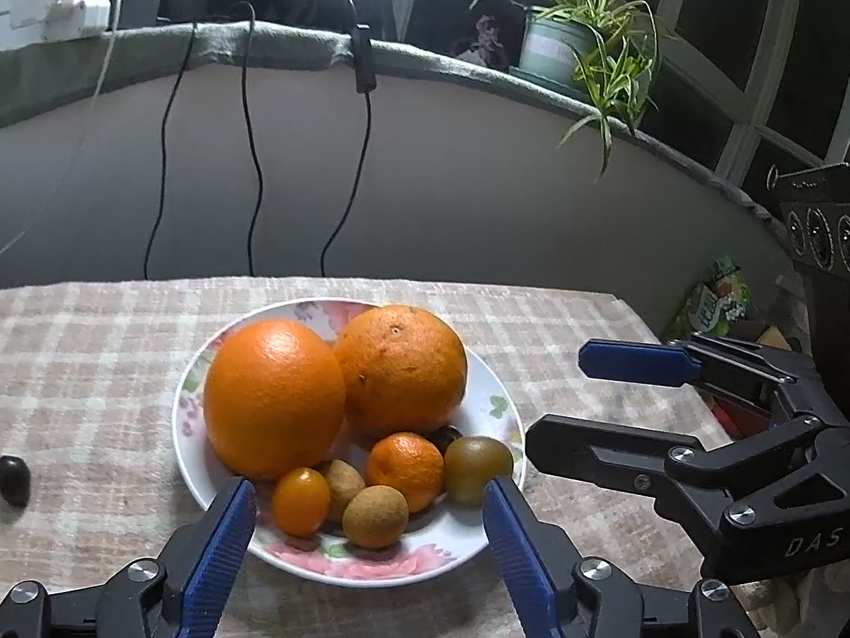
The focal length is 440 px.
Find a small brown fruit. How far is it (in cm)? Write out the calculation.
Position in the image: (376, 518)
Endpoints: (342, 517), (408, 517)
Size in pixels = 408 - 342 = 66 px
Actual size: about 2.7 cm
Depth = focal length * actual size / size in pixels = 440 * 2.7 / 66 = 18.0 cm
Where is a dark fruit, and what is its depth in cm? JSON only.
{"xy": [10, 470], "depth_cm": 15.5}
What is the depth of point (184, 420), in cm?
18.9
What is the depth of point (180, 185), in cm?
38.2
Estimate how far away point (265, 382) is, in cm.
16.8
